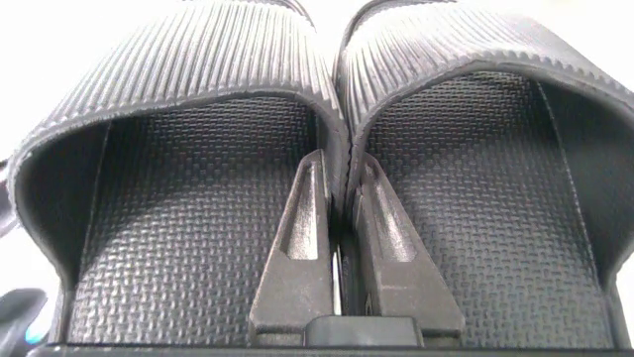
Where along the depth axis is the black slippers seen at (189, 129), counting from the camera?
15.3 centimetres.
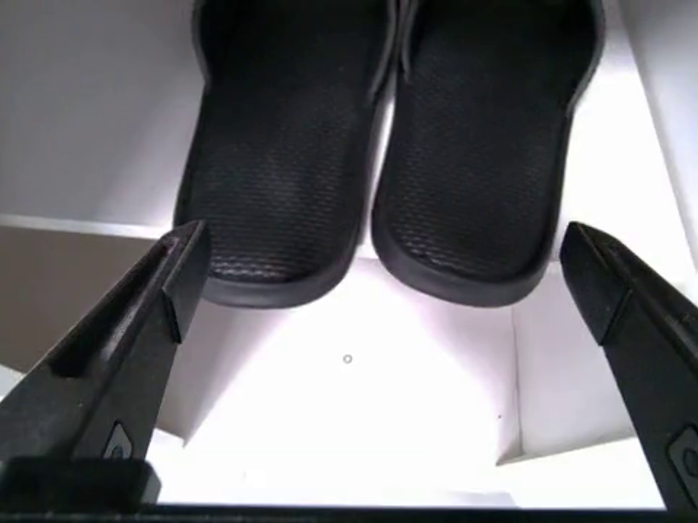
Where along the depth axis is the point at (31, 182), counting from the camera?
20.3 centimetres.
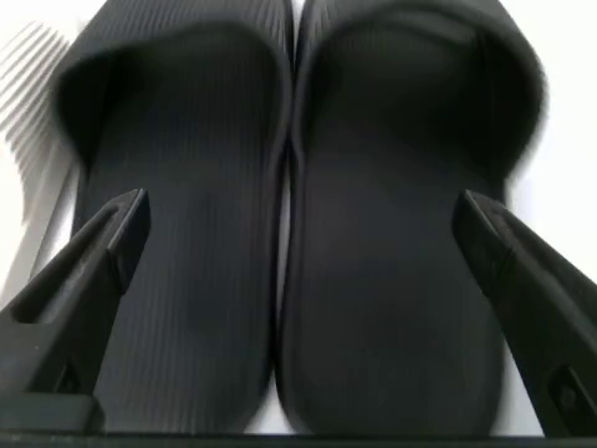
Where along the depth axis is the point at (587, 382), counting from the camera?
7.7 centimetres.
